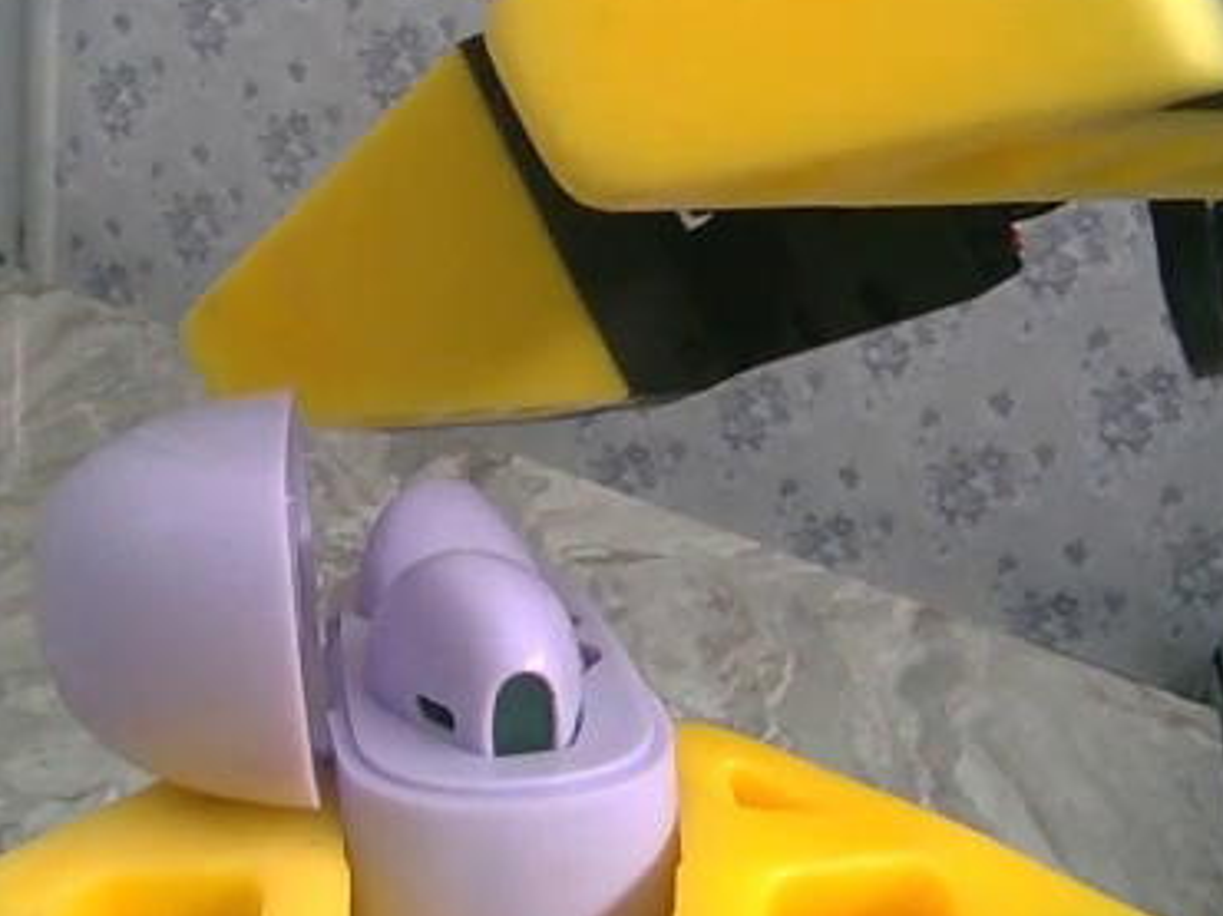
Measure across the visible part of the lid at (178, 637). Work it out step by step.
Physical span ≈ 2.1 cm
Endpoints: (159, 419), (192, 787)
Apparent span = √((192 − 159)² + (787 − 419)²) = 369 px
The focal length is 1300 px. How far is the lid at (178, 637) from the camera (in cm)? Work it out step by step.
Distance = focal length × physical span ÷ apparent span = 1300 × 2.1 ÷ 369 = 7.4 cm
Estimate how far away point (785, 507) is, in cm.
70.8
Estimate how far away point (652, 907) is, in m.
0.07
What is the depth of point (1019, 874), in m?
0.07
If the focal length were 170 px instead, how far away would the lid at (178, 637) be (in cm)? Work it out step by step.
Distance = focal length × physical span ÷ apparent span = 170 × 2.1 ÷ 369 = 1.0 cm
